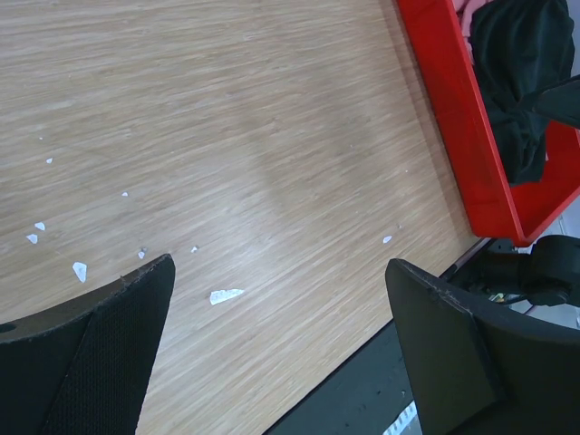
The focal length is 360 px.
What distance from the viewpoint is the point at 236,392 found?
34.1 cm

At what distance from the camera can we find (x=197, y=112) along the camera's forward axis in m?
0.34

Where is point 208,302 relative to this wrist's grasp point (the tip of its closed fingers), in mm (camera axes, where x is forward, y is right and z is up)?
(184, -74, -59)

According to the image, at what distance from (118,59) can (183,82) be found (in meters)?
0.06

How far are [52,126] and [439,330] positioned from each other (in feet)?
1.01

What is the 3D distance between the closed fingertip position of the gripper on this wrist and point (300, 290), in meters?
0.25

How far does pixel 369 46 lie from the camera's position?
1.554 feet

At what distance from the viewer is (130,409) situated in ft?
0.35

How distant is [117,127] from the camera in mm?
303

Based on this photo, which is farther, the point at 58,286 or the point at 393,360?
the point at 393,360

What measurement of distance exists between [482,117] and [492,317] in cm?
46.0

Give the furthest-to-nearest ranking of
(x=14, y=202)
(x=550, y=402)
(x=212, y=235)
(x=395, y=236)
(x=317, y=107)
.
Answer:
1. (x=395, y=236)
2. (x=317, y=107)
3. (x=212, y=235)
4. (x=14, y=202)
5. (x=550, y=402)

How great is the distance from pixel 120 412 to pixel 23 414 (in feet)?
0.14

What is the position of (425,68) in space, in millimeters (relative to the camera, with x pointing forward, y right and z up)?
(514, 196, 220)

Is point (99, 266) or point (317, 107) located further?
point (317, 107)

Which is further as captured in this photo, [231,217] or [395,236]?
[395,236]

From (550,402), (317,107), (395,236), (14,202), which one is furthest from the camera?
(395,236)

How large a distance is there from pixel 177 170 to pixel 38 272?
135 millimetres

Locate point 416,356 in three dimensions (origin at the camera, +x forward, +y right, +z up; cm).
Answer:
(11.8, 4.2, -4.6)

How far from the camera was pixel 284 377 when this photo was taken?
14.54 inches

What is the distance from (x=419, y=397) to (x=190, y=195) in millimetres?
268

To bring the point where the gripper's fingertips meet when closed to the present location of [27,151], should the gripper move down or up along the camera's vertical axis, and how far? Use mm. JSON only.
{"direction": "up", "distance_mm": 70}

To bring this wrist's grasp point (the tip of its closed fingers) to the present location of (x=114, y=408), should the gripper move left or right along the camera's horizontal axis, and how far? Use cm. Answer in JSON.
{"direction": "left", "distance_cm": 4.6}

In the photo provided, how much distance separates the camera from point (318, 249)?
40.5 centimetres

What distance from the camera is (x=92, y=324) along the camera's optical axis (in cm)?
8.6

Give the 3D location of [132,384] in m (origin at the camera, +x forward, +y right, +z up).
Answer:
(0.109, -0.049, -0.051)

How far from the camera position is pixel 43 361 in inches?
2.71
